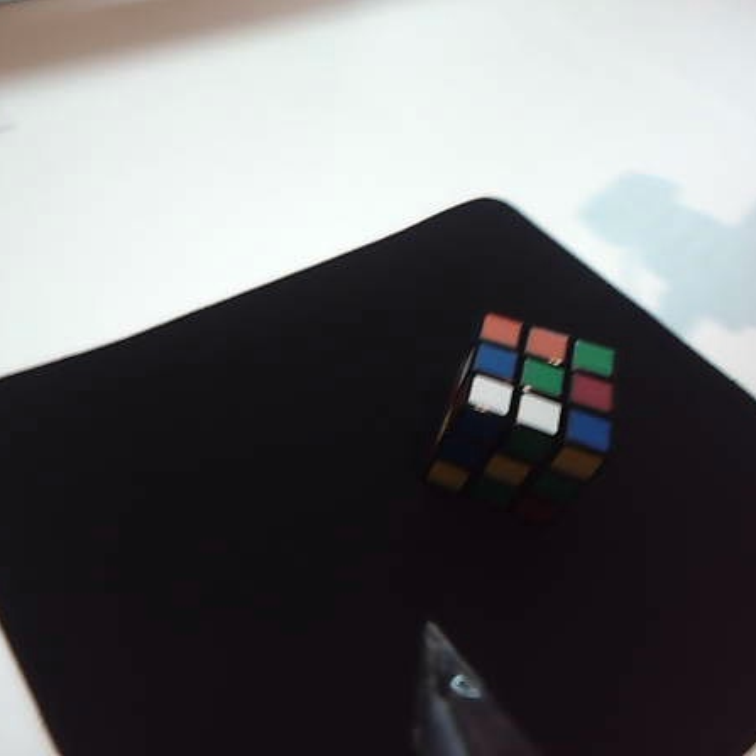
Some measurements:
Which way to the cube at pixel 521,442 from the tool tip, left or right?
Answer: right
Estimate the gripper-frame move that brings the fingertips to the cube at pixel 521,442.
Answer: right 10.6 cm, then down 9.7 cm, then forward 18.1 cm
